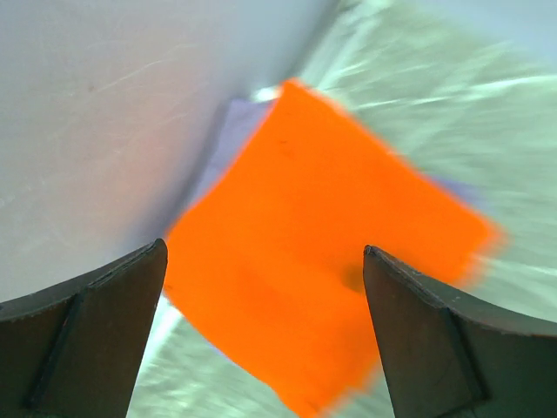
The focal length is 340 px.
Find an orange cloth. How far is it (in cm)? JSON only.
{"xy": [264, 276], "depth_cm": 27.8}
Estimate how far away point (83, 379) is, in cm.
8.8
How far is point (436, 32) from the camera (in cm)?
34.8
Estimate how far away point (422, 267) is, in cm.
24.9
